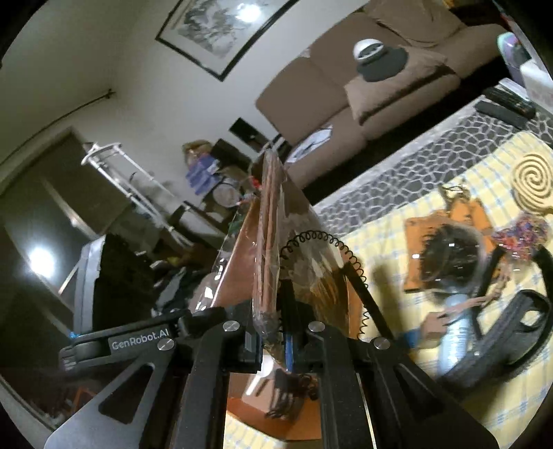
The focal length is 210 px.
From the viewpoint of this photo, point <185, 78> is 1537 millimeters away.
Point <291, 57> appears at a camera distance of 1245 millimeters.
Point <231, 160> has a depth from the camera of 1829 millimeters.
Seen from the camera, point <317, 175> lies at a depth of 1059 millimeters.
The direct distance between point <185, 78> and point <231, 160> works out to 976 millimeters.
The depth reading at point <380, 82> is 664 millimeters.
